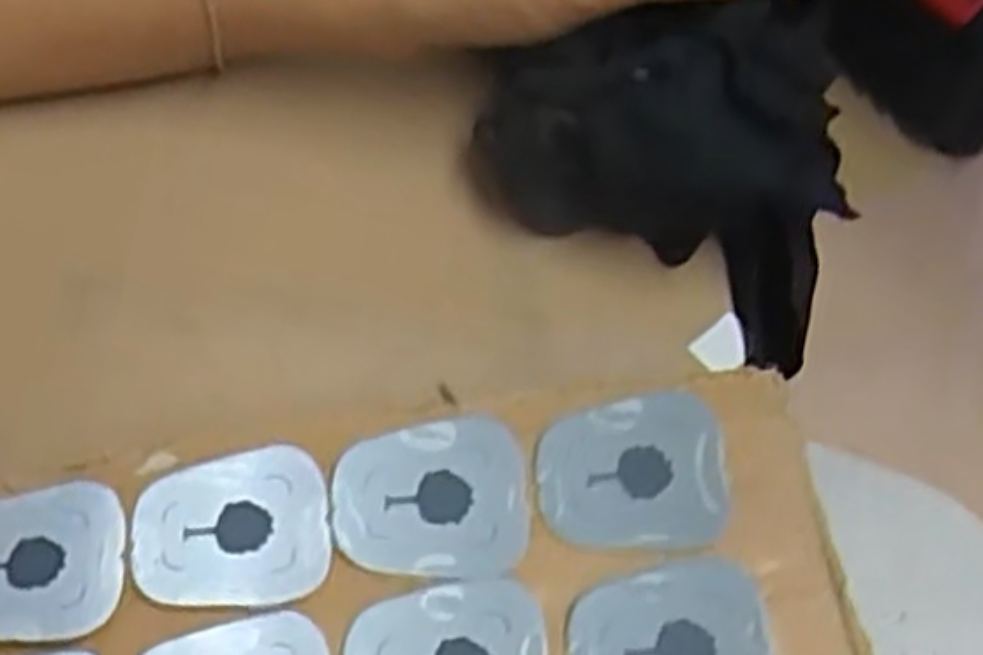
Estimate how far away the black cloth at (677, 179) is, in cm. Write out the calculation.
Endpoints: (477, 186), (844, 188)
True size: about 9.6 cm
Size in pixels = sqrt((844 - 477)^2 + (188 - 186)^2) = 367 px
Focal length: about 1220 px
Distance = focal length * true size / size in pixels = 1220 * 9.6 / 367 = 31.9 cm
